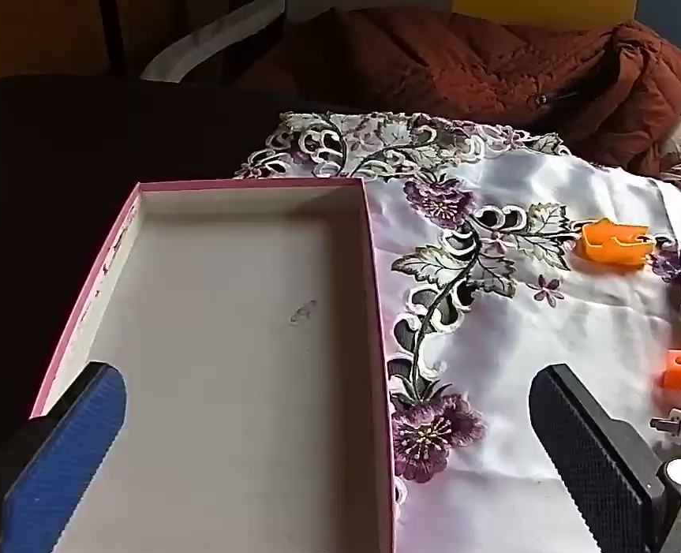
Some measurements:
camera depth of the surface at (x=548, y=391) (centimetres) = 10.3
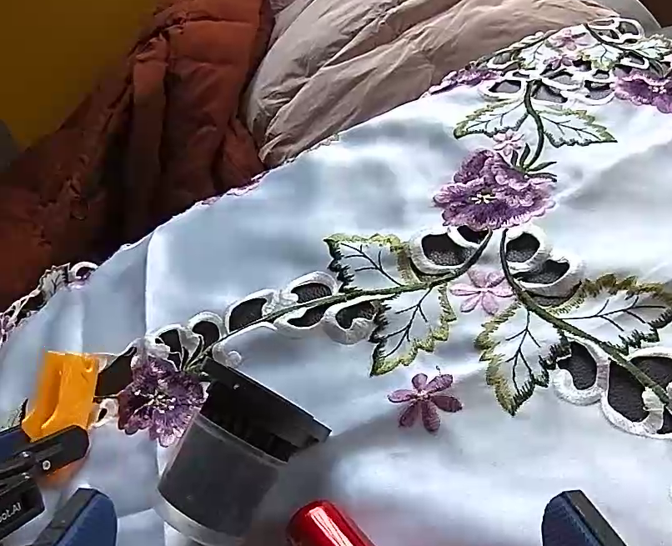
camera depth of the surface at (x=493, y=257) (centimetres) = 23.6
